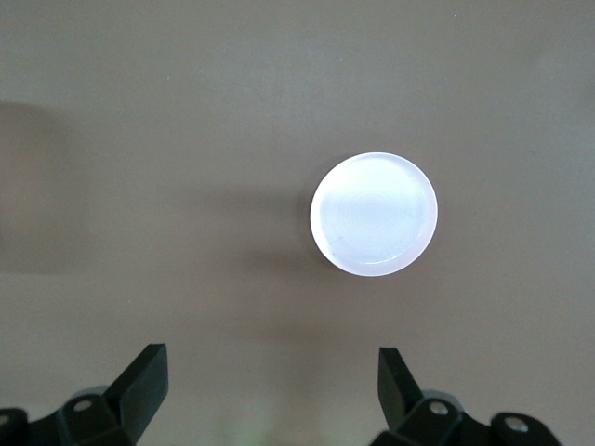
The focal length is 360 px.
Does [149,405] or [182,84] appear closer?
[149,405]

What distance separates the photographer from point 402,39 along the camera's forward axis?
0.484m

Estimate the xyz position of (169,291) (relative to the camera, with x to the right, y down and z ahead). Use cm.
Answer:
(-20.9, 10.7, 57.5)

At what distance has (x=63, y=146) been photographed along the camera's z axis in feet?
1.715

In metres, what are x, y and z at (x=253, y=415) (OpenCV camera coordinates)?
(-0.082, 0.337, 0.630)

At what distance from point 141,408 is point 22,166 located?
0.560m

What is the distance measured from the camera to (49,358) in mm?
607

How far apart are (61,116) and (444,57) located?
54.7 centimetres

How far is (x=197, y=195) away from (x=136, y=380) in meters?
0.439

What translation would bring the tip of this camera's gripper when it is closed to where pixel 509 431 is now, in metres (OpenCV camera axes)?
(0.066, -0.005, -0.070)

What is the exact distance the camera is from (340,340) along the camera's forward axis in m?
0.593

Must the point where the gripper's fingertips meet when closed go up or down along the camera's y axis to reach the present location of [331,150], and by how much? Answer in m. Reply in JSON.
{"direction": "up", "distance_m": 0.166}

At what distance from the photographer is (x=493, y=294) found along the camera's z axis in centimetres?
57.0

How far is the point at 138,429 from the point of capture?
123mm

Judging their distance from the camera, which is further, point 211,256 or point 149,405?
point 211,256

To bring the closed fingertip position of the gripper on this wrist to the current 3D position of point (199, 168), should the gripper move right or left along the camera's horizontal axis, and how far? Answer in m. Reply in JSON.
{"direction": "left", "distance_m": 0.137}

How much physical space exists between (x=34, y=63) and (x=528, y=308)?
825 millimetres

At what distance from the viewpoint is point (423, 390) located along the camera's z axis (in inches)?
24.19

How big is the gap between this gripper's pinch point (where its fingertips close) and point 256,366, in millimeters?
482

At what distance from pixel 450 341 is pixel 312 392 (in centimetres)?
24.7

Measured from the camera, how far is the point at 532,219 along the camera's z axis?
0.541 meters

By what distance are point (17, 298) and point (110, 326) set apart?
0.155m

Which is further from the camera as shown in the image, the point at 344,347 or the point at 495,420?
the point at 344,347

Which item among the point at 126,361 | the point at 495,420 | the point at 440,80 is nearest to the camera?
the point at 495,420

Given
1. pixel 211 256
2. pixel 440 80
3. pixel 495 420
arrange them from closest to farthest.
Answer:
pixel 495 420 < pixel 440 80 < pixel 211 256

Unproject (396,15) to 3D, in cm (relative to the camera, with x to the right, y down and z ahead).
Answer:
(12.9, -28.0, 47.8)

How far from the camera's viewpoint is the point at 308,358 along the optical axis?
60.1 cm
